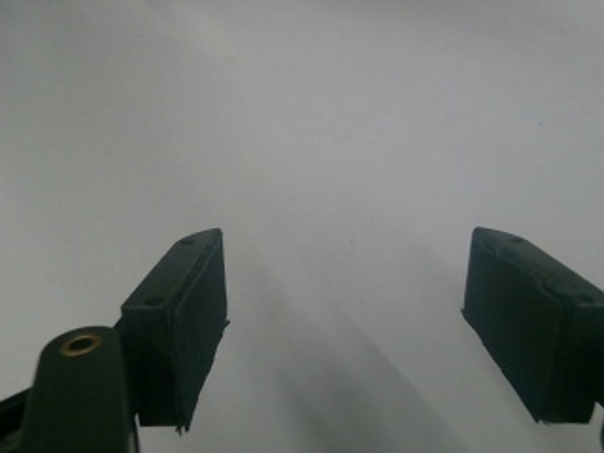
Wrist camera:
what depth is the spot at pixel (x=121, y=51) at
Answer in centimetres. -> The spot at pixel (x=121, y=51) sits about 23.8 centimetres away.
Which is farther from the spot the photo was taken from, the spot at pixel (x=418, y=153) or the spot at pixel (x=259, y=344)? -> The spot at pixel (x=418, y=153) lies farther out.
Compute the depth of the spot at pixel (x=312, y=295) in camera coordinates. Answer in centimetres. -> Maybe 14.4 centimetres.
